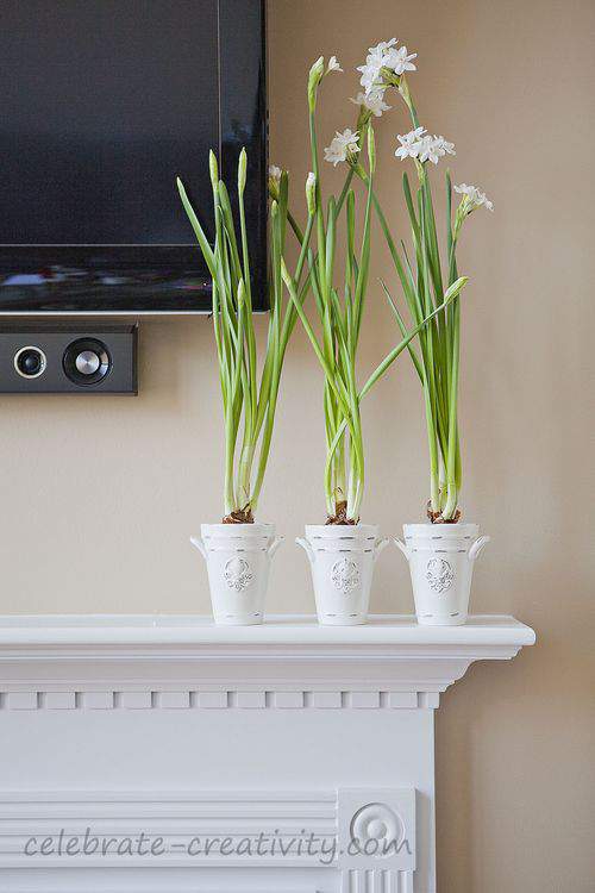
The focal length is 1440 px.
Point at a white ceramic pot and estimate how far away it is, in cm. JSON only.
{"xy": [237, 569], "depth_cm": 146.3}
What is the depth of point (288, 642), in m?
1.439
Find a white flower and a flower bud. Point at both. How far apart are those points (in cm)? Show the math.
White flower: at (384, 61), depth ≈ 149.2 cm
Flower bud: at (314, 81), depth ≈ 149.3 cm
Difference in the image plane ≈ 7.6 cm
Depth difference = 149.3 - 149.2 = 0.1 cm
Total distance = √(difference in the image plane² + depth difference²) = √(7.6² + 0.1²) = 7.6 cm
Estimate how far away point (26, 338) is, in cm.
156.8
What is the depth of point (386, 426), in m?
1.600
